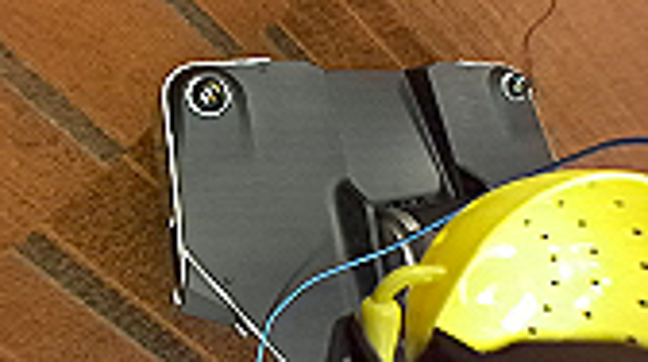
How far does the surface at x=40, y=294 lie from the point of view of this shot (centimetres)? The surface at x=40, y=294 sits 58.7 centimetres from the camera.
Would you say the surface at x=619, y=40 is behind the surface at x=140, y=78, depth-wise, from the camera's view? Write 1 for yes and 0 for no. 1
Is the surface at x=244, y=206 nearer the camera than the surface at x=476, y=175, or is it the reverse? Of the surface at x=476, y=175 and the surface at x=244, y=206, the one nearer the lens is the surface at x=244, y=206.
